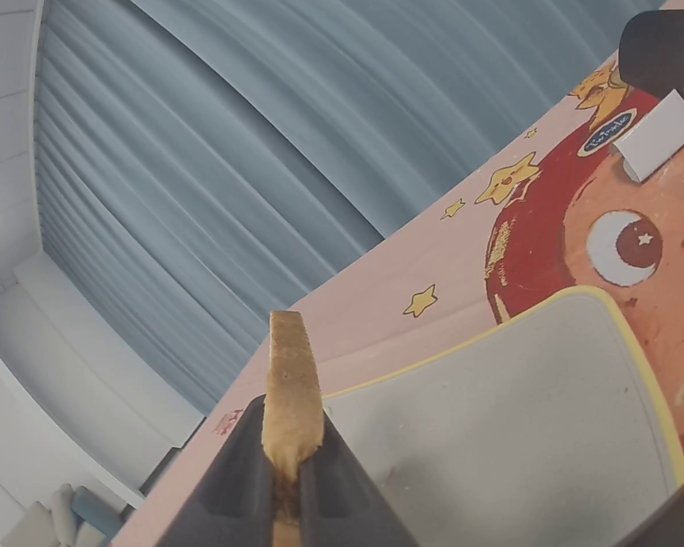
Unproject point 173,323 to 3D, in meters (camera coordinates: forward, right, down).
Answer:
(1.987, -1.235, 0.395)

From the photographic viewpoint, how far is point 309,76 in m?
0.79

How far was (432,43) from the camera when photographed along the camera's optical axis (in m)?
0.66

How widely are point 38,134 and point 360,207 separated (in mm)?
2475

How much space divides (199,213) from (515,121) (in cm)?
129.0

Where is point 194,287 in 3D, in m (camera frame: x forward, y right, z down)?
(1.629, -0.868, 0.096)

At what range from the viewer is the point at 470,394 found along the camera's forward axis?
0.482 feet

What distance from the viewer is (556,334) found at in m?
0.13

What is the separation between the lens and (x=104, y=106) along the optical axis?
41.68 inches

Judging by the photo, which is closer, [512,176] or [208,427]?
[512,176]

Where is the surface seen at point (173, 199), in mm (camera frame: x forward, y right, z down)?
(1273, -813, -358)

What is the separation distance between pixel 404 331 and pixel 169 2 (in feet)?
4.31

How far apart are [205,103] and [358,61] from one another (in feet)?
1.89

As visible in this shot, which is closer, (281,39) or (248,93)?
(281,39)

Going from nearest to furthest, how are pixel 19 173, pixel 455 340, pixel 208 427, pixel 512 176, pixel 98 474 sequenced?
pixel 455 340, pixel 512 176, pixel 208 427, pixel 19 173, pixel 98 474

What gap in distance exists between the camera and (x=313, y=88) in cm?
82.1

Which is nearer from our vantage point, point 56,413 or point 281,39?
point 281,39

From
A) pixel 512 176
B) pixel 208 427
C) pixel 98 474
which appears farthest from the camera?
pixel 98 474

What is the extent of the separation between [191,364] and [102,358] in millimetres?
1353

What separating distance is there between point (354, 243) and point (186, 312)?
1367mm

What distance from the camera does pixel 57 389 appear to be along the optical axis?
2176 mm

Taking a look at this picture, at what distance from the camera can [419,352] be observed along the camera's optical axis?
0.21m

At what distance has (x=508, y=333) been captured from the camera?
0.16m
